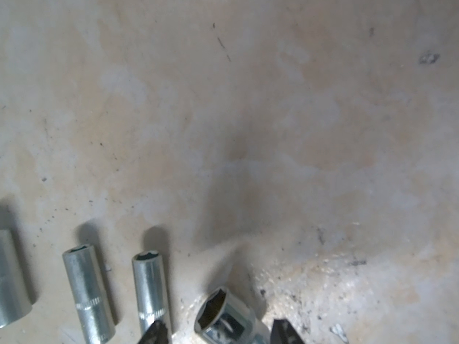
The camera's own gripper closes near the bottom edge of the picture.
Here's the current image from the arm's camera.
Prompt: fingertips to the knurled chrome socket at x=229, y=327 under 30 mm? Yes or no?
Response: yes

